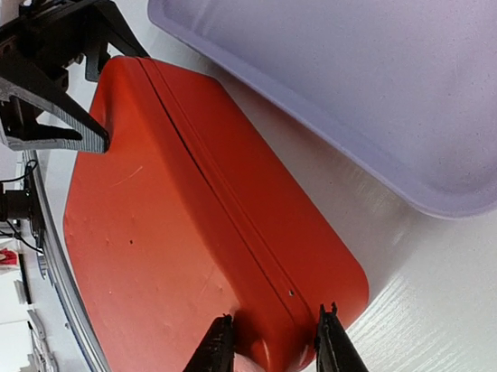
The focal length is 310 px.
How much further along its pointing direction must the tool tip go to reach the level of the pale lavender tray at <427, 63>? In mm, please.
The pale lavender tray at <427, 63> is 67 mm ahead.
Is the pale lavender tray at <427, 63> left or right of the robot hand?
For the pale lavender tray at <427, 63>, it's right.
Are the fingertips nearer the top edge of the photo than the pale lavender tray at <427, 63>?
No.
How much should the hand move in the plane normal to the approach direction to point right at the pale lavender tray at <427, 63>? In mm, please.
The alignment correction needed for the pale lavender tray at <427, 63> in the gripper's own frame is 68 mm right and 78 mm up.
